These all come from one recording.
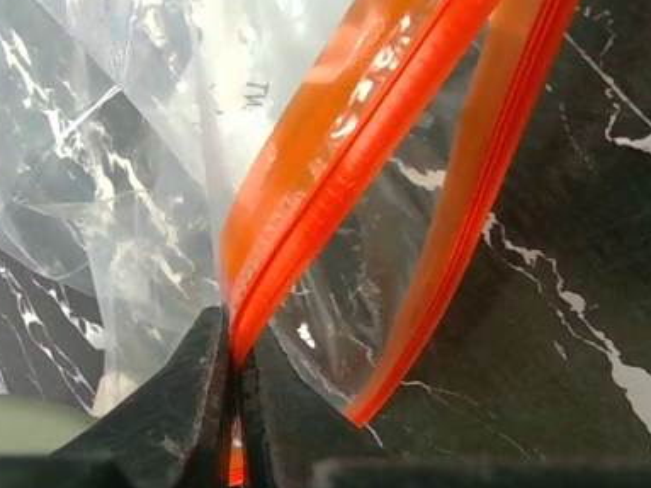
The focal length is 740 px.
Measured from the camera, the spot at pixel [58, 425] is 24.1 centimeters away.
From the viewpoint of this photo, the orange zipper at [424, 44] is 10.7 centimeters away.
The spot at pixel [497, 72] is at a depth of 13.3 centimeters.
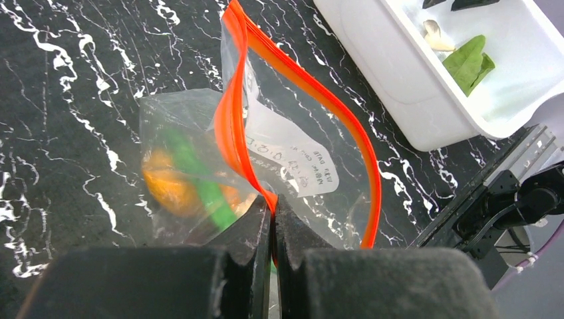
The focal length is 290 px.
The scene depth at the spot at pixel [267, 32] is 49.7 centimeters.
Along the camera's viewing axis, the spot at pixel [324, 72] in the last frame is 50.6 centimeters out.
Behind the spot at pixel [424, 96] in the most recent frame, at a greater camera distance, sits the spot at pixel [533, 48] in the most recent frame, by 9.1 centimeters.
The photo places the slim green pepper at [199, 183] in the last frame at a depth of 34.5 centimeters.
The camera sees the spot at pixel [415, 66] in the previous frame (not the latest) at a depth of 10.8 centimeters.
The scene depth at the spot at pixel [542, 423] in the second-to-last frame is 16.2 centimeters.
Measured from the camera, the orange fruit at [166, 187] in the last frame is 35.5 centimeters away.
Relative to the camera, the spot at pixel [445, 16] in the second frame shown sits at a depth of 60.2 centimeters.
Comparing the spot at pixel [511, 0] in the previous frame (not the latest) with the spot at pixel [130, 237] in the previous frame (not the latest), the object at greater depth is the spot at pixel [130, 237] in the previous frame (not the latest).
